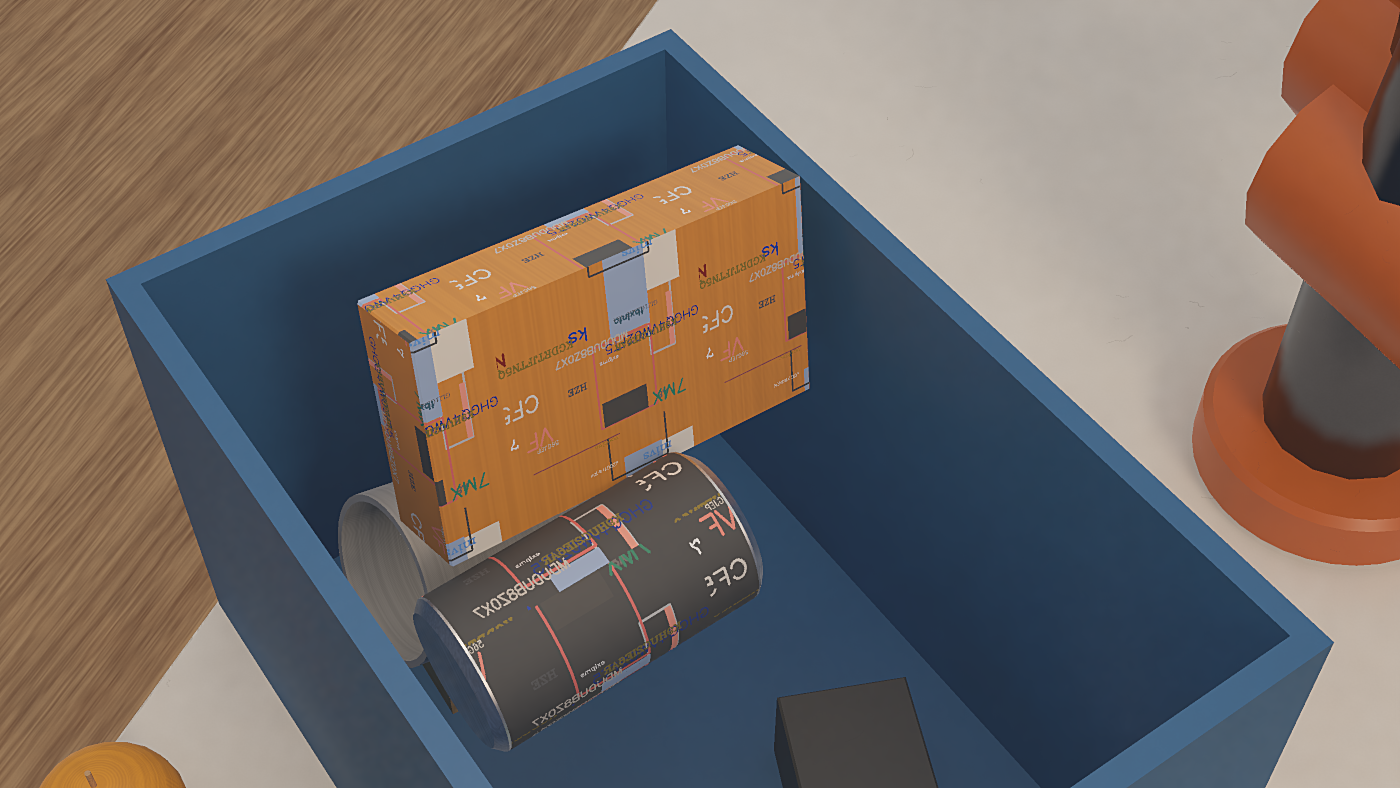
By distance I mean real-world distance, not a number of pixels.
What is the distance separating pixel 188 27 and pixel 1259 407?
1656mm

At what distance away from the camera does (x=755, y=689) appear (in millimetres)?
847

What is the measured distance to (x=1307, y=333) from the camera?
848 millimetres

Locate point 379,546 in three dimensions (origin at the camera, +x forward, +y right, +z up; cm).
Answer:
(80.8, -13.8, -6.6)

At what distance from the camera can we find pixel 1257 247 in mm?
1032

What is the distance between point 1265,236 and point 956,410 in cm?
19.9

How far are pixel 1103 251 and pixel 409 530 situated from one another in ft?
1.510

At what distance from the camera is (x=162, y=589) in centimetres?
172.0

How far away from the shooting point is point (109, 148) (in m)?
2.104

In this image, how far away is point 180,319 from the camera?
28.93 inches

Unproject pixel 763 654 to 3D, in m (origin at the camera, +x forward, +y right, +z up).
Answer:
(0.859, 0.029, -0.119)

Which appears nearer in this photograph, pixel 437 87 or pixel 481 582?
pixel 481 582

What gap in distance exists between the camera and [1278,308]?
1.002 m

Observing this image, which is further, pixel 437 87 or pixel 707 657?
pixel 437 87

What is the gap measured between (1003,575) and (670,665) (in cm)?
17.5

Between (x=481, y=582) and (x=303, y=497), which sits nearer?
(x=481, y=582)

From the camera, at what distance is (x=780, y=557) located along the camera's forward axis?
0.894m

